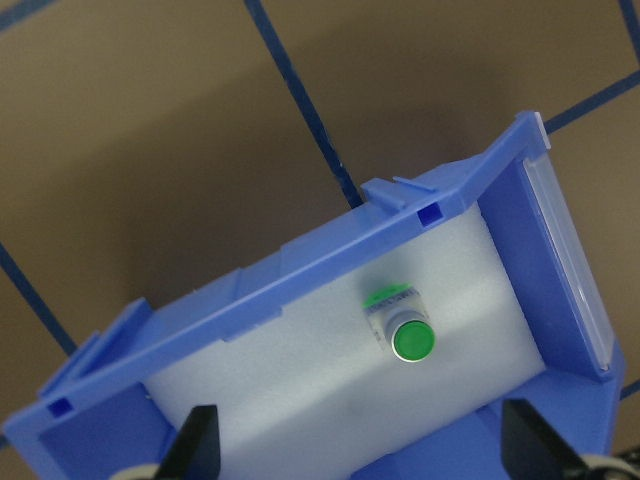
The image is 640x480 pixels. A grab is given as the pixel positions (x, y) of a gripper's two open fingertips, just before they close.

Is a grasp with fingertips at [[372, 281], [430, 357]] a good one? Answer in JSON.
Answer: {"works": true}

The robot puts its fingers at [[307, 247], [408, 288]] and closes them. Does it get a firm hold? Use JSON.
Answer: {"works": false, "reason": "finger_hits_object"}

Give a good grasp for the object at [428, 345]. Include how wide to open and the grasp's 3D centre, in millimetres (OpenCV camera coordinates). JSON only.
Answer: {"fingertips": [[370, 343], [432, 298]], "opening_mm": 56, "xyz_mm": [56, 60, 337]}

